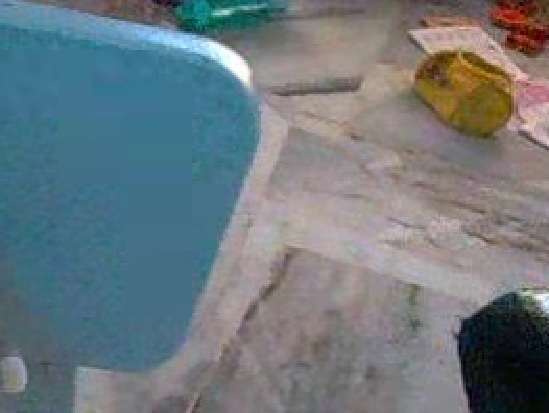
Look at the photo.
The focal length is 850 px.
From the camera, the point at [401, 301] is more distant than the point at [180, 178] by 86.8 centimeters.
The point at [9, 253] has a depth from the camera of 40.5 centimeters.
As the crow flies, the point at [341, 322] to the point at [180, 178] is 83.6 centimeters.
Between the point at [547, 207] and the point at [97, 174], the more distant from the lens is the point at [547, 207].
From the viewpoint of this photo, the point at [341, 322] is 119.1 centimeters away.
